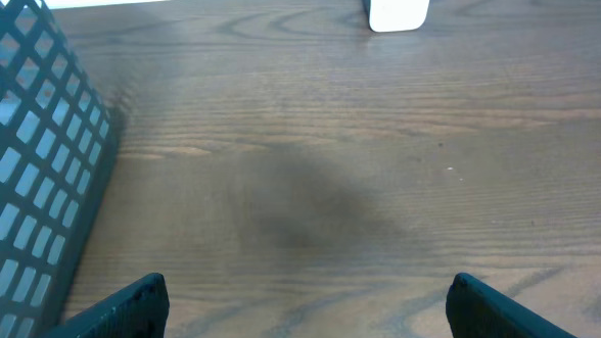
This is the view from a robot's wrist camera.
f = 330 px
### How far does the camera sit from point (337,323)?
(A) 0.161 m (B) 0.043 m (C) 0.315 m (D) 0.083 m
C

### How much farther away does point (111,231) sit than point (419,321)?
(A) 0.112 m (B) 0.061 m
B

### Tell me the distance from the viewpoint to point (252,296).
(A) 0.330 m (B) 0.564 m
A

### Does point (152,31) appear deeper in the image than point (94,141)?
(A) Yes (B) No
A

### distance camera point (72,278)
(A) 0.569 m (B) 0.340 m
B

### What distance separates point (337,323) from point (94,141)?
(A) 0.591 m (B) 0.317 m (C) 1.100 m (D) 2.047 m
B

